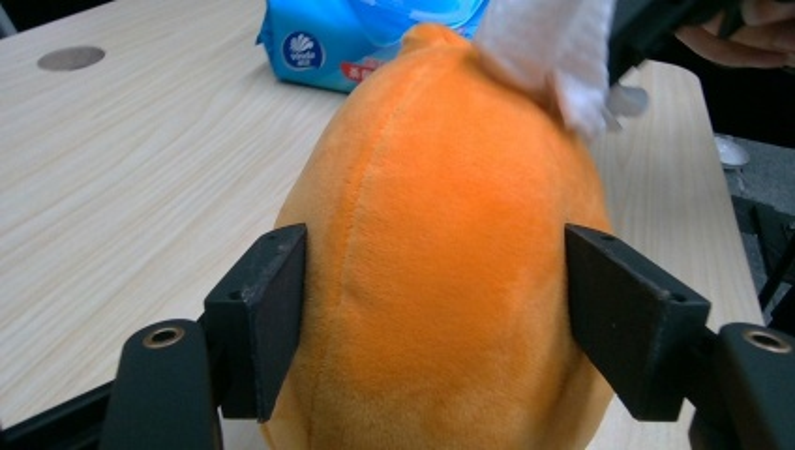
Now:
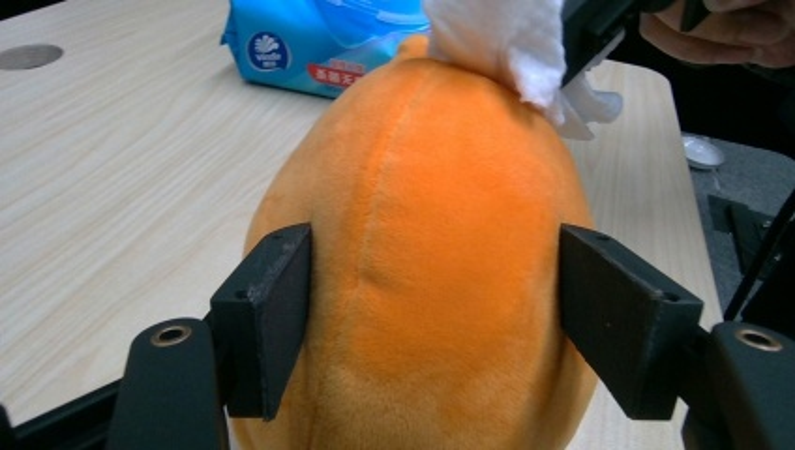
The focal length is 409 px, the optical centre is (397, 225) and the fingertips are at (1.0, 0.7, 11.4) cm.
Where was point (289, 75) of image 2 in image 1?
[322, 74]
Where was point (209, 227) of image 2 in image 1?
[252, 219]
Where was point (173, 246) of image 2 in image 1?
[219, 237]
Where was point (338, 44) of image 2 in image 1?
[372, 42]
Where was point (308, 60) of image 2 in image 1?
[342, 59]
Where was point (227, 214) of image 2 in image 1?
[269, 207]
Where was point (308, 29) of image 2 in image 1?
[343, 28]
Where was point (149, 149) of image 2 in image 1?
[191, 144]
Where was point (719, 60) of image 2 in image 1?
[750, 63]
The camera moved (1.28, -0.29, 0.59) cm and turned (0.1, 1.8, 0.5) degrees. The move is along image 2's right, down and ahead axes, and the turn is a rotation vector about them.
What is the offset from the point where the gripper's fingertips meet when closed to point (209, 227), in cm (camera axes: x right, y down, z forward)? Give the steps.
Match in image 1: (252, 219)
Lens distortion: small
With the camera's turn undone = (252, 219) rotated by (-0.1, -1.8, -0.5) degrees = (237, 221)
Parallax in x = 237 - 209 = 28 px
Pixels from centre = 237 - 397 = -160 px
Depth = (focal length * move right - pixels from centre * move ahead) / parallax = (409 * 1.28 - (-160) * 0.59) / 28 = (523.52 - (-94.4)) / 28 = 617.92 / 28 = 22.1 cm
Right of the camera = (x - centre x) * depth / focal length = (209 - 397) * 22.1 / 409 = -10.2 cm
Down from the camera = (y - centre y) * depth / focal length = (227 - 225) * 22.1 / 409 = 0.1 cm
Offset = (right, down, depth) - fingertips = (-10.2, 0.1, 22.1) - (1.0, 0.7, 11.4) = (-11.2, -0.6, 10.7) cm
Between the fingers? no
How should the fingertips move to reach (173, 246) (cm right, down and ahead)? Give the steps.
Match in image 1: (219, 237)
Lens distortion: small
With the camera's turn undone = (219, 237) rotated by (-0.1, -1.8, -0.5) degrees = (204, 240)
Parallax in x = 204 - 173 = 31 px
Pixels from centre = 204 - 397 = -193 px
Depth = (focal length * move right - pixels from centre * move ahead) / parallax = (409 * 1.28 - (-193) * 0.59) / 31 = (523.52 - (-113.87)) / 31 = 637.39 / 31 = 20.6 cm
Right of the camera = (x - centre x) * depth / focal length = (173 - 397) * 20.6 / 409 = -11.3 cm
Down from the camera = (y - centre y) * depth / focal length = (246 - 225) * 20.6 / 409 = 1.1 cm
Offset = (right, down, depth) - fingertips = (-11.3, 1.1, 20.6) - (1.0, 0.7, 11.4) = (-12.3, 0.4, 9.2) cm
Between the fingers? no
